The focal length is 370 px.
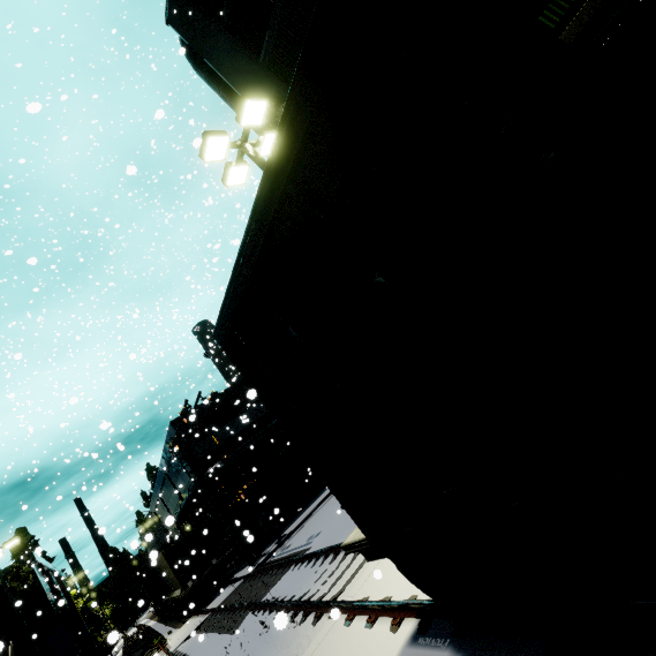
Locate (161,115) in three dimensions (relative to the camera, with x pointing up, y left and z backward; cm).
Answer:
(251, 197, -422)

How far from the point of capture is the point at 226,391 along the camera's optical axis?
1175 inches

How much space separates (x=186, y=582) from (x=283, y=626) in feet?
74.6

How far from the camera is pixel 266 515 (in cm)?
2319

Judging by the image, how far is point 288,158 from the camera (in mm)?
3127

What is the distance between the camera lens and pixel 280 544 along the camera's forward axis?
2190cm

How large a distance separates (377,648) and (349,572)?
409 cm

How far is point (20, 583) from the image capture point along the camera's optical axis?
26594 mm

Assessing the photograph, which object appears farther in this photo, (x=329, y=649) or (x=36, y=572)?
(x=36, y=572)

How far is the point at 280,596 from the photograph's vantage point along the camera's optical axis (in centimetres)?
1247

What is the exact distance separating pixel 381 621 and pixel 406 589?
2.09ft

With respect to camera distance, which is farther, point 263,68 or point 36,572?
point 36,572

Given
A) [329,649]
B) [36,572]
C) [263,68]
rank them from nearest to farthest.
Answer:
[329,649], [263,68], [36,572]

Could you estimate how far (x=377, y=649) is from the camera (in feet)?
18.1

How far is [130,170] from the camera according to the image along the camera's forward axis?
5.44 meters

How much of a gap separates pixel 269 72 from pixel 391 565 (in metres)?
11.7

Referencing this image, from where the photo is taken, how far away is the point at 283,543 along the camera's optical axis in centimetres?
2200

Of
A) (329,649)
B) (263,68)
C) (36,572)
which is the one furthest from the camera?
(36,572)

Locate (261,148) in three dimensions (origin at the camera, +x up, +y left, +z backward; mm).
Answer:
(4963, 1867, -9957)

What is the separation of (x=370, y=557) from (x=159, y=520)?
5230 cm

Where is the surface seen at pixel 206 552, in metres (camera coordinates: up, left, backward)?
(-14.07, 7.68, -23.17)

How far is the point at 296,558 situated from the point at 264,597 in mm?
1724
